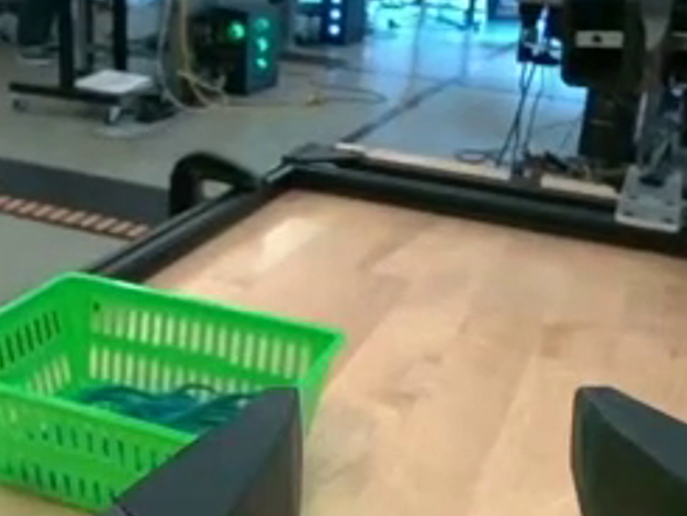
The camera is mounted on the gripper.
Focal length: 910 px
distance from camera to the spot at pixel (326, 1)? 214.8in
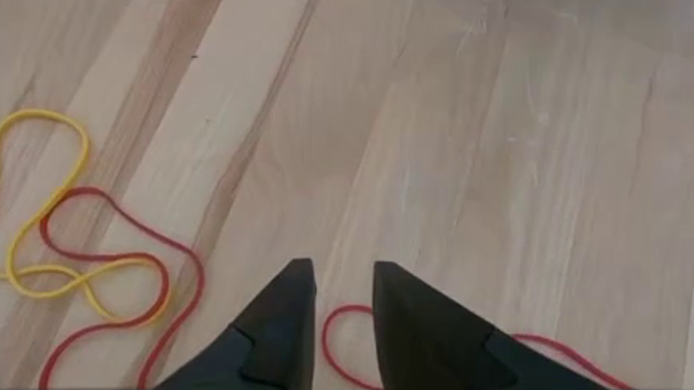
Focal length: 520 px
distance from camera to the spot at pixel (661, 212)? 9.0in
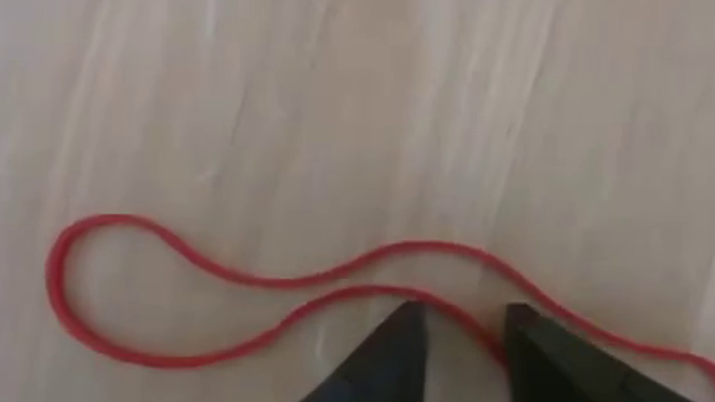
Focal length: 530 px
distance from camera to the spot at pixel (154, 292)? 4.3in
